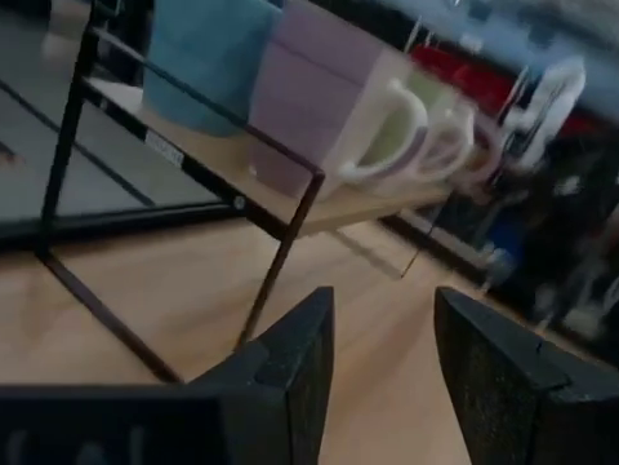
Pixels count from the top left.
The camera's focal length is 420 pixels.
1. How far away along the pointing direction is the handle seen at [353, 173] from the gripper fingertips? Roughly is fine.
16 cm
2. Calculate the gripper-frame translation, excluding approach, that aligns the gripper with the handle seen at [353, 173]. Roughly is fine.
1 cm to the left, 0 cm up
